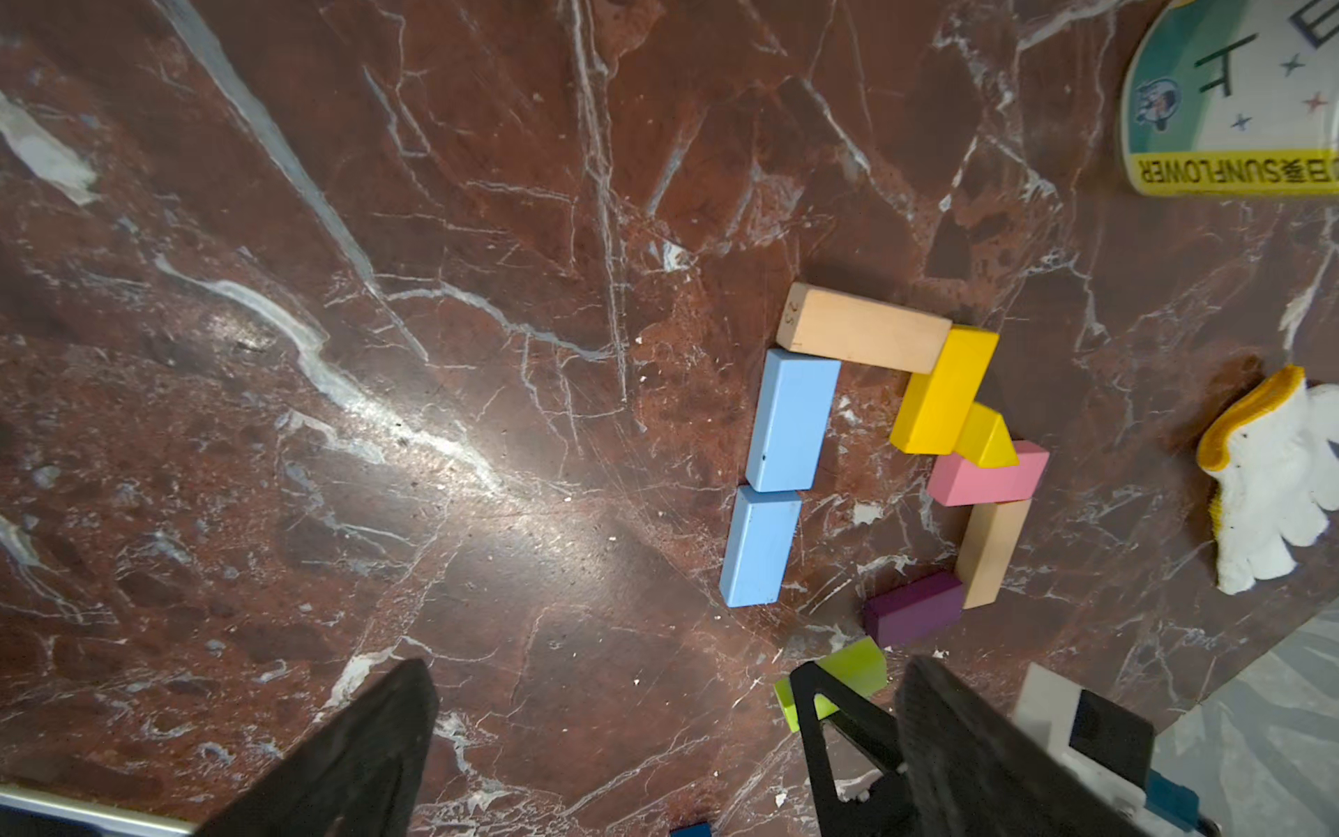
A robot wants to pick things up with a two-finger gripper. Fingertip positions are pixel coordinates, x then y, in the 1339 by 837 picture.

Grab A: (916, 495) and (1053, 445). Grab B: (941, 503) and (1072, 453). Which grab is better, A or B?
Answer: A

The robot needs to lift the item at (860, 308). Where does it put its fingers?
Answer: [[887, 485], [1004, 387]]

